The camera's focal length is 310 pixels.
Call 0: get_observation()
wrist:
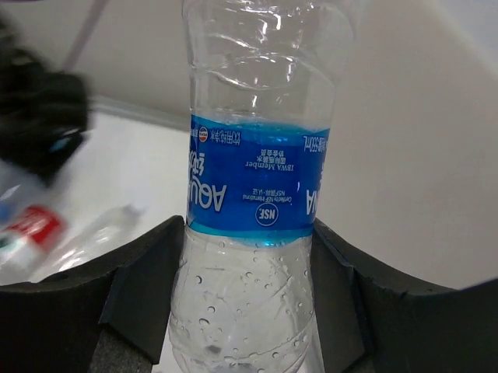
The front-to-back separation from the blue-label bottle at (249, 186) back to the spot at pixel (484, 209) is 0.339 metres.
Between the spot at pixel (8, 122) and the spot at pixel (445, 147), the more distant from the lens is the spot at pixel (445, 147).
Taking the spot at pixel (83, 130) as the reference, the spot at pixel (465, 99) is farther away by 0.097 metres.
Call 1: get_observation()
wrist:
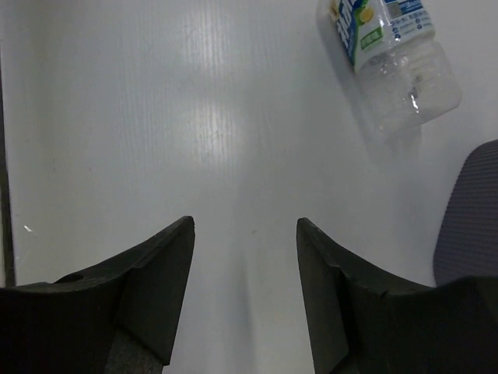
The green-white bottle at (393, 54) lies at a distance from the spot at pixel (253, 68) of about 0.121 metres.
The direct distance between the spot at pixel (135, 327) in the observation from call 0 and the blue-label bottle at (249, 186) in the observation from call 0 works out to 0.059 metres.
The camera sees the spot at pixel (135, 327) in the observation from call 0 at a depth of 0.091 metres.
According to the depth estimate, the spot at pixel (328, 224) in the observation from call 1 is 0.293 metres from the camera.
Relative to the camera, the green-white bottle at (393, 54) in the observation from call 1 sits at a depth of 0.251 metres.
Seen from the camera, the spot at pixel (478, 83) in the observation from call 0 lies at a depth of 0.479 metres.
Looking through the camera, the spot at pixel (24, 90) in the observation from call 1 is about 0.245 metres away.
